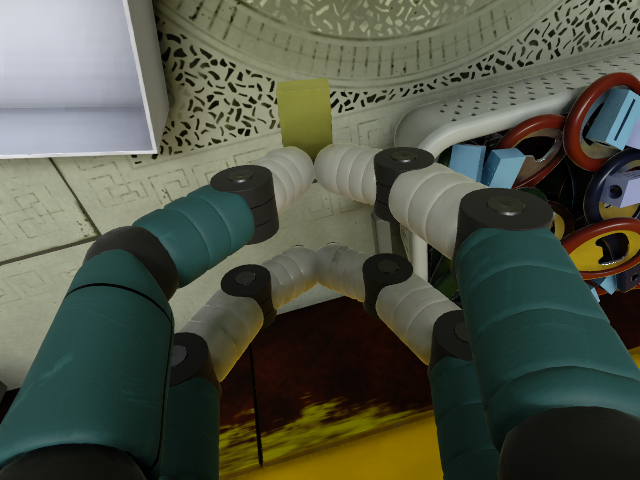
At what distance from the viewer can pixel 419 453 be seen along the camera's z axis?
275mm

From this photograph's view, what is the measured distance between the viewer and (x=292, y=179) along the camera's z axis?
0.112m

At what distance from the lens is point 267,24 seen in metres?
0.236

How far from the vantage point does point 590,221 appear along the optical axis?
234 mm

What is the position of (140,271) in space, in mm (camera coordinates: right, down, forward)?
(-32, 6, 72)

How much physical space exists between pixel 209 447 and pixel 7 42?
24.4cm

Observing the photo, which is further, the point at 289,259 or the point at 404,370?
the point at 404,370

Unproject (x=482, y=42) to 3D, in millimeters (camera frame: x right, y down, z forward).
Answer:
(111, -134, 270)

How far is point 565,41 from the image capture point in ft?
0.926

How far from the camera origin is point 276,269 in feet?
0.429

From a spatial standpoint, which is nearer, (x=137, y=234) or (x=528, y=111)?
(x=137, y=234)

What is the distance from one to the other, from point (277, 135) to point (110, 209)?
131mm

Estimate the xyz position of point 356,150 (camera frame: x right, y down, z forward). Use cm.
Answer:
(1.0, -2.6, 11.4)

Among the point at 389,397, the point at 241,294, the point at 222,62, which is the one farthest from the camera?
the point at 389,397

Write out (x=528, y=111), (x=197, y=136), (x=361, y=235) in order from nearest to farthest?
(x=528, y=111) < (x=197, y=136) < (x=361, y=235)

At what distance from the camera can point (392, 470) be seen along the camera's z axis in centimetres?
27.0

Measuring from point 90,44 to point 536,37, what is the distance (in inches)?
11.25

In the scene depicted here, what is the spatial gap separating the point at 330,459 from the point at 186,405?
230 mm

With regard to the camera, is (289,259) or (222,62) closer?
(289,259)

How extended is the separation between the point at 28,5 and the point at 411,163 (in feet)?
0.745

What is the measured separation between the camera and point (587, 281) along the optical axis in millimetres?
285

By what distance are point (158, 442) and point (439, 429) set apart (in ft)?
0.201

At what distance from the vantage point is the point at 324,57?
0.254 meters
